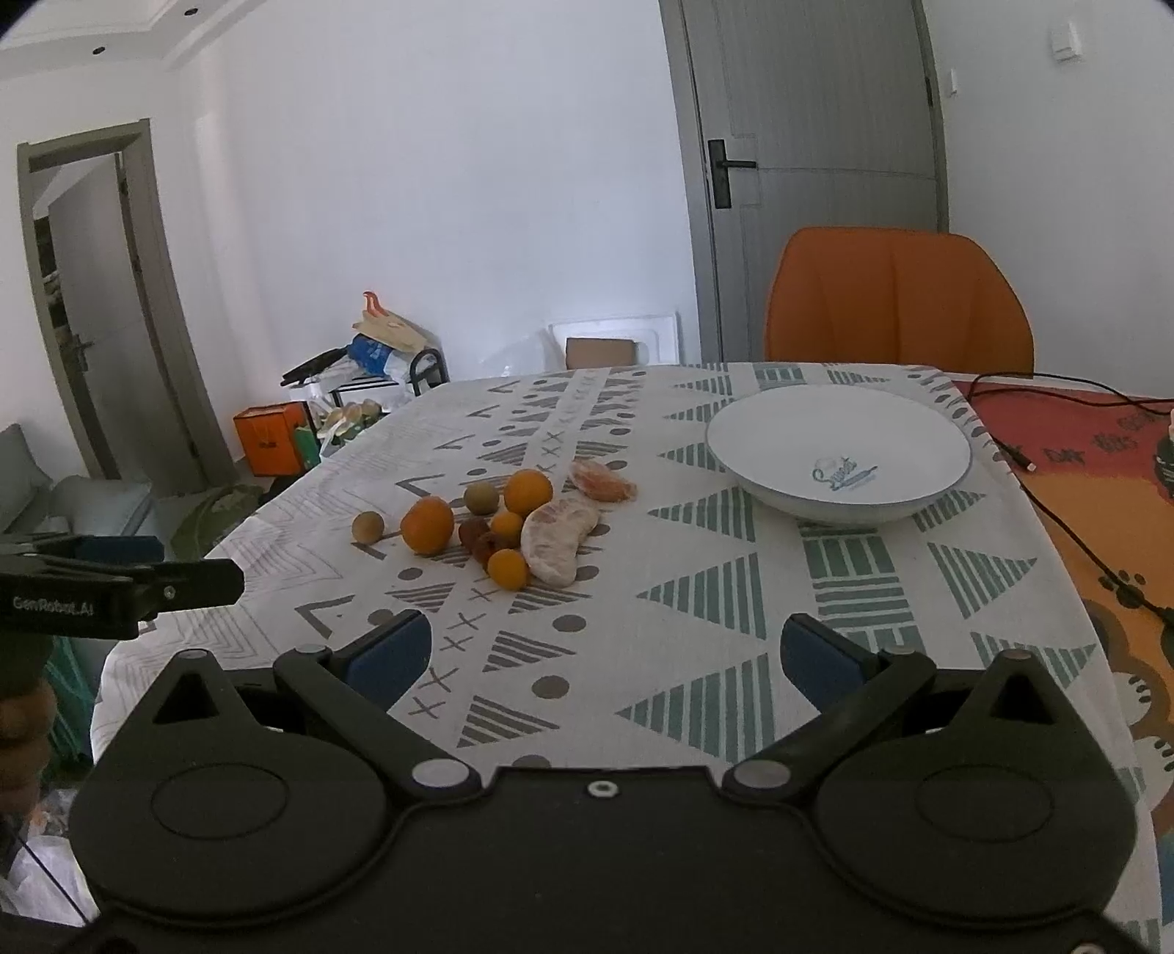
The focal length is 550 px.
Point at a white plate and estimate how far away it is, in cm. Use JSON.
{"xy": [817, 452], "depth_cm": 42.7}
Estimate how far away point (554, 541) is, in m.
0.357
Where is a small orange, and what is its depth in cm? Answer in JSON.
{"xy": [425, 528], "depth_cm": 37.4}
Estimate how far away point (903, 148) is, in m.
1.319
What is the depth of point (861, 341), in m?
0.800
